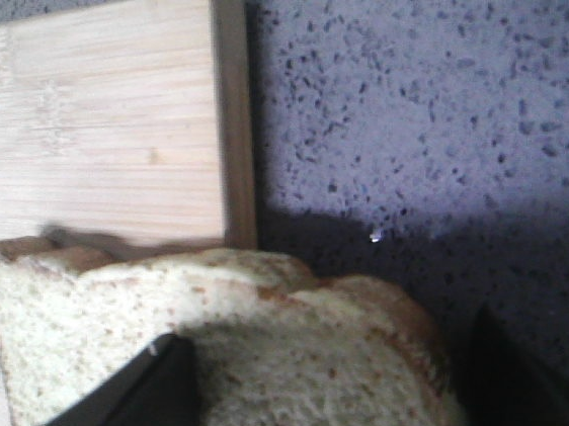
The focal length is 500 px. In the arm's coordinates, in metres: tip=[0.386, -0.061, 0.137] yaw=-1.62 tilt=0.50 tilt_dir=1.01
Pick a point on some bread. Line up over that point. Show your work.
Bread: pixel (324, 381)
Where the gripper would land: (330, 368)
Error right in the image ≈ 0.001 m
Error up in the image ≈ -0.001 m
Image right, in the arm's axes = (cos(yaw), sin(yaw)) = (cos(-1.62), sin(-1.62)) = (-0.049, -0.999)
Image up, in the arm's axes = (-sin(yaw), cos(yaw)) = (0.999, -0.049)
Move = error right × image right + error up × image up = 0.001 × (-0.049, -0.999) + (-0.001) × (0.999, -0.049) = (-0.001, -0.001) m
Target = tip + move = (0.386, -0.061) + (-0.001, -0.001) = (0.385, -0.062) m
Distance to move = √((-0.001)² + (-0.001)²) = 0.001 m
Lined up to begin with (within 0.02 m)? 0.001 < 0.02, so yes
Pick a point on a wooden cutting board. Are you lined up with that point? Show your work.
Wooden cutting board: pixel (124, 129)
Where the gripper would land: (330, 368)
Error right in the image ≈ -0.067 m
Error up in the image ≈ 0.059 m
Image right, in the arm's axes = (cos(yaw), sin(yaw)) = (cos(-1.62), sin(-1.62)) = (-0.049, -0.999)
Image up, in the arm's axes = (-sin(yaw), cos(yaw)) = (0.999, -0.049)
Move = error right × image right + error up × image up = -0.067 × (-0.049, -0.999) + 0.059 × (0.999, -0.049) = (0.062, 0.064) m
Target = tip + move = (0.386, -0.061) + (0.062, 0.064) = (0.448, 0.003) m
Distance to move = √(0.062² + 0.064²) = 0.089 m
Lined up (within 0.02 m)? 0.089 ≥ 0.02, so no
